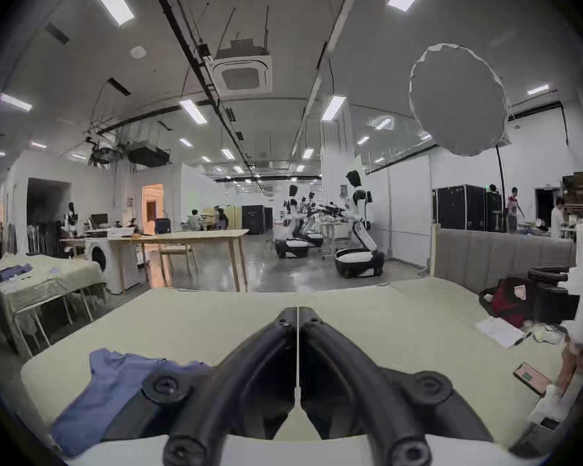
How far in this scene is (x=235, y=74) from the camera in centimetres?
228.8

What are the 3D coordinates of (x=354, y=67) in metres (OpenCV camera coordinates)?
(1.695, -4.533, 3.642)

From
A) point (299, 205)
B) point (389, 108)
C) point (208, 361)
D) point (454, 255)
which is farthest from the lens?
point (389, 108)

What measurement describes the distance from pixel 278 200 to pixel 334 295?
746.2cm

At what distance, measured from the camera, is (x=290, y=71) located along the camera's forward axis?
3952 mm

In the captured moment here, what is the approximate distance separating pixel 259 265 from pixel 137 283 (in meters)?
2.224

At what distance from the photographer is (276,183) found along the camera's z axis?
321.89 inches

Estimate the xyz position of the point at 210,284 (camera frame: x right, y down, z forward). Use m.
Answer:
(-1.165, 0.750, 2.495)

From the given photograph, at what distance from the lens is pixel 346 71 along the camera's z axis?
3.869m

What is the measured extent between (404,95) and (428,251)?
225.86 inches

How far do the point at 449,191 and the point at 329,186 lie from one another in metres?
3.638

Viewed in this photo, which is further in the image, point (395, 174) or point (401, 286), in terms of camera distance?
point (395, 174)

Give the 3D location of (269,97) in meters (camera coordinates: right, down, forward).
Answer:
(-0.796, -4.602, 5.292)

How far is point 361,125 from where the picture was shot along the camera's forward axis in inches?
272.48

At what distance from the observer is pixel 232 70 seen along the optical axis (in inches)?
85.67

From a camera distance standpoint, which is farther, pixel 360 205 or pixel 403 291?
pixel 360 205

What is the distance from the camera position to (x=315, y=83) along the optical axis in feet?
12.069

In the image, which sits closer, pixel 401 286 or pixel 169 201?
pixel 401 286

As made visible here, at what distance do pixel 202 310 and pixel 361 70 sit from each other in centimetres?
618.6

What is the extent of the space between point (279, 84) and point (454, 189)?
5.605 metres

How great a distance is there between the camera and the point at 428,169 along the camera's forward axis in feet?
7.418

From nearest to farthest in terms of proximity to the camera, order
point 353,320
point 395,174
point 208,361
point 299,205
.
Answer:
point 208,361, point 353,320, point 395,174, point 299,205

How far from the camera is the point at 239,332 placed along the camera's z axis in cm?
67.9
